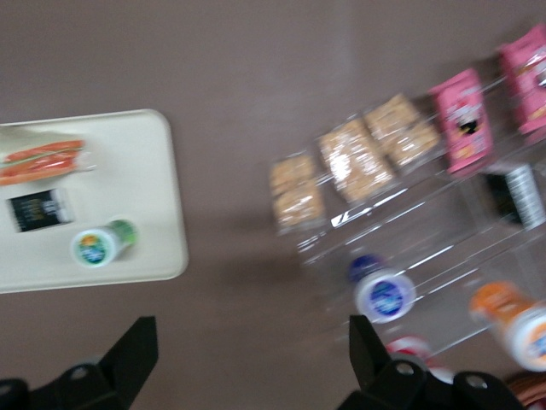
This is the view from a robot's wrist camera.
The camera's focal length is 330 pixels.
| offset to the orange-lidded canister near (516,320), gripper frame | 23.9 centimetres to the right / 7.7 centimetres down / 15.1 centimetres forward |
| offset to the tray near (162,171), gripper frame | 17.0 centimetres to the left / 6.0 centimetres up / 36.6 centimetres forward |
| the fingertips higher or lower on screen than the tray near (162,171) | lower |
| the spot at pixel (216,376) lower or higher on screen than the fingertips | lower |
